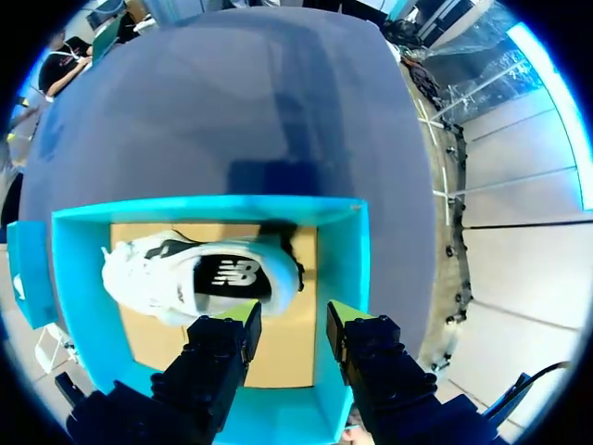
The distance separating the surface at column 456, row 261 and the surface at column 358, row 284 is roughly 1695 mm.
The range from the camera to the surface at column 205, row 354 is 61 mm.
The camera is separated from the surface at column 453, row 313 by 1195 mm.
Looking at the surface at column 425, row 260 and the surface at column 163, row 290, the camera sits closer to the surface at column 163, row 290.
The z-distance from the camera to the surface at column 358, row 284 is 142 mm.
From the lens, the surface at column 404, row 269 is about 293 mm away.
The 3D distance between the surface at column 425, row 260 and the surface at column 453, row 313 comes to 1647 mm.
